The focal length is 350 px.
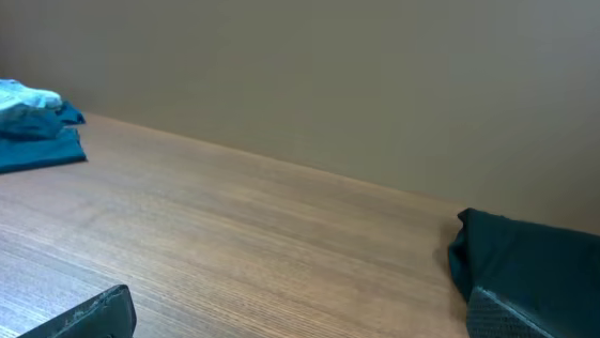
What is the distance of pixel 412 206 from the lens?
0.556 m

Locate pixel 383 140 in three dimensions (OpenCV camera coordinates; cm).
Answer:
(14.3, -4.8, 59.1)

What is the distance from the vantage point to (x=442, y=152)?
0.565 metres

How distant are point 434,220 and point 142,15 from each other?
24.80 inches

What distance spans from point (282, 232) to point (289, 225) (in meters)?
0.020

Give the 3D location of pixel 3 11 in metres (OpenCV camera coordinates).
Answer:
(-0.630, -0.336, 0.759)

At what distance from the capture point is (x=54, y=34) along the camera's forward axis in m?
0.738

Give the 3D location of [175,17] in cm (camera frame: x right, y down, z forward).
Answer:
(-22.2, -27.2, 63.2)

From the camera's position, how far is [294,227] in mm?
466

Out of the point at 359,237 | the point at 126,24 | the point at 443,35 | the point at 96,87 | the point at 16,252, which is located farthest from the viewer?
the point at 96,87

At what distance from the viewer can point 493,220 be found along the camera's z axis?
0.444 m

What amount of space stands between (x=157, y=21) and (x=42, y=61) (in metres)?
0.335

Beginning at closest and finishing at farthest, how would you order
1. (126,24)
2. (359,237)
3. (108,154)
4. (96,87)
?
(359,237) → (108,154) → (126,24) → (96,87)

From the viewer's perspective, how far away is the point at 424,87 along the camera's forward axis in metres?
0.537

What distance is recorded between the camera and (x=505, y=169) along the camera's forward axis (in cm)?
54.2

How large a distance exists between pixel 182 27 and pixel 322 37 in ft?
0.864

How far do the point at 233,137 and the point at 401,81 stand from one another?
0.332 meters

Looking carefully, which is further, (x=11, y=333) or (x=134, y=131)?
(x=134, y=131)

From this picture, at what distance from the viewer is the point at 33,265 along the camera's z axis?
35.0cm

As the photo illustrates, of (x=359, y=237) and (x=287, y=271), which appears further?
(x=359, y=237)

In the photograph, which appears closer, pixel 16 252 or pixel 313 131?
pixel 16 252

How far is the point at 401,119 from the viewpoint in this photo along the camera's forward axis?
0.567 metres

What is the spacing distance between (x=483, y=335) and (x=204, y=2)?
649 mm
